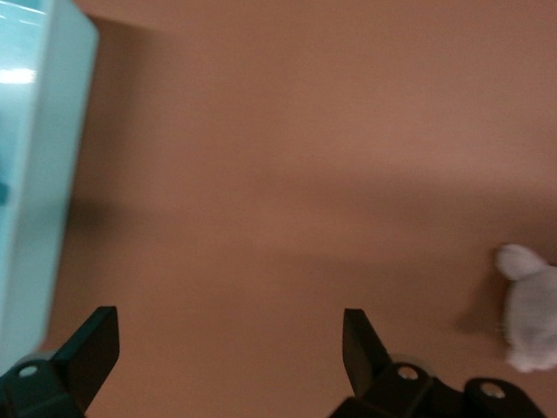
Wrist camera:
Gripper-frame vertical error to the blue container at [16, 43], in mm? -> 168mm up
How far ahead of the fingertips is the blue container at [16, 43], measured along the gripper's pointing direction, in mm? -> 171mm
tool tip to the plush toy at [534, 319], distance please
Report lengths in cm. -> 33.2cm
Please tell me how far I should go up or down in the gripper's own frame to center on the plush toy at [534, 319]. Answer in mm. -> 78mm down
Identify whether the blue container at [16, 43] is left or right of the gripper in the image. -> left
